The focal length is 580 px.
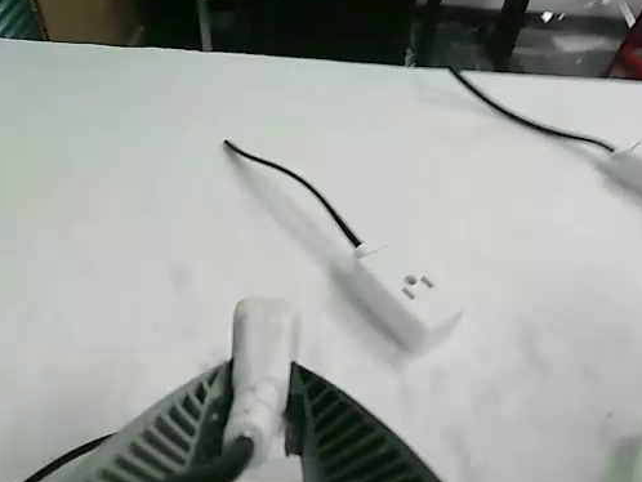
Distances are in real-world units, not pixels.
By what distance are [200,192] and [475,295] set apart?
180 millimetres

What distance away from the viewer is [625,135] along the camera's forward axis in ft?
1.471

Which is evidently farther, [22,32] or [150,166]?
[22,32]

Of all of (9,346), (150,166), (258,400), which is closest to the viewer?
(258,400)

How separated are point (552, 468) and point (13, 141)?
383 millimetres

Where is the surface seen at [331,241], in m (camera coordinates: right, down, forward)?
(0.007, 0.000, 0.351)

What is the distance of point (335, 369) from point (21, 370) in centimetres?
15.4

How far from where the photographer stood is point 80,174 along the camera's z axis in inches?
14.75

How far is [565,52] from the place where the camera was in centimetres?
216.0

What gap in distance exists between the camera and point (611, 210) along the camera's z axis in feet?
1.261

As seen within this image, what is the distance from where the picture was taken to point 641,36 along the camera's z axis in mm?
2167

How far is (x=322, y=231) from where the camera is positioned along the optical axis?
0.357 metres

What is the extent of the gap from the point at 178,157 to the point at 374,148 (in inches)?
5.42

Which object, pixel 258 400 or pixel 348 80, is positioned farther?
pixel 348 80

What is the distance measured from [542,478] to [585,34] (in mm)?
2332

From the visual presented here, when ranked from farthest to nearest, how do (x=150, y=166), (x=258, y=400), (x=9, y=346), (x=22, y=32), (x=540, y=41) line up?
(x=540, y=41) > (x=22, y=32) > (x=150, y=166) > (x=9, y=346) > (x=258, y=400)

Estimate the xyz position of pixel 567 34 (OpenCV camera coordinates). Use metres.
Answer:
(0.906, -0.760, 2.245)

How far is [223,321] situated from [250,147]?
0.151 metres

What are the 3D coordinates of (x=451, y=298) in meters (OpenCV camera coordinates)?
(0.066, 0.029, 0.299)

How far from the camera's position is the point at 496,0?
89.04 inches

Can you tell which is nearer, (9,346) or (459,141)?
(9,346)

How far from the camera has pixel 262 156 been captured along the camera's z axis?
403mm

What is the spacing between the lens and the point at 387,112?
17.86 inches
